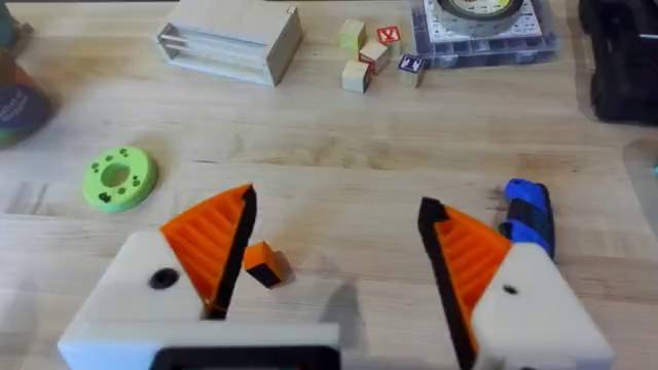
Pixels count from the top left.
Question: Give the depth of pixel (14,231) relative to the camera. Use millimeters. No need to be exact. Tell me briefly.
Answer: 474mm.

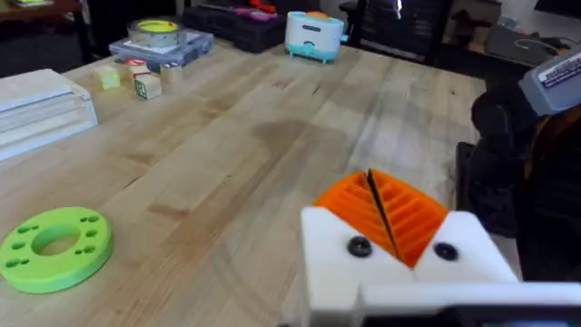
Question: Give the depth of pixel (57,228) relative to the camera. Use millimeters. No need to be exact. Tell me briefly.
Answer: 317mm.

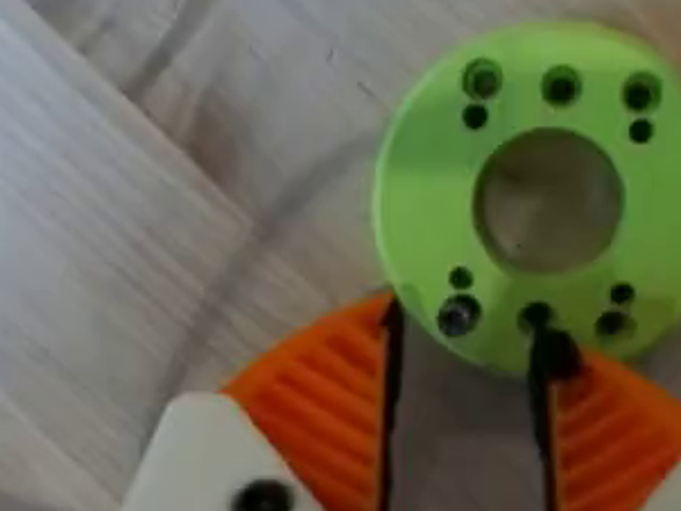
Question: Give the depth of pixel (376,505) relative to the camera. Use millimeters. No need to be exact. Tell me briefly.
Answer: 150mm.

